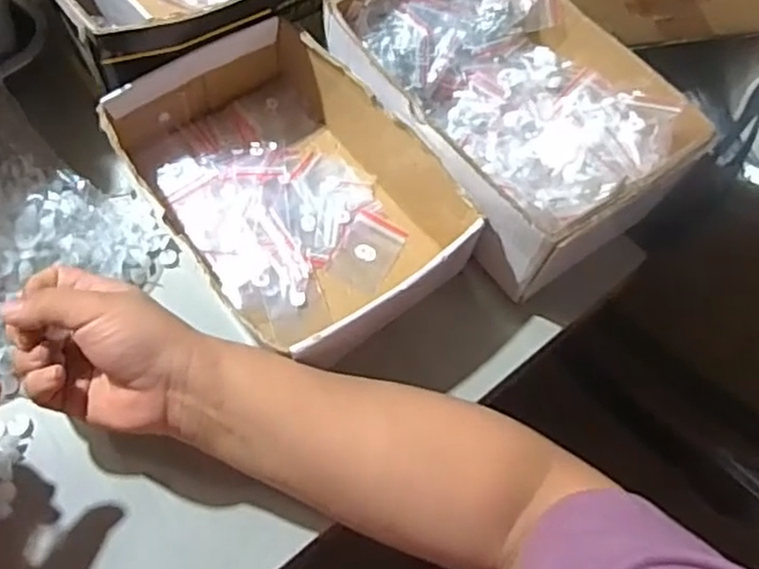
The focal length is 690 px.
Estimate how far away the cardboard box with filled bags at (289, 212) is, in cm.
49.9
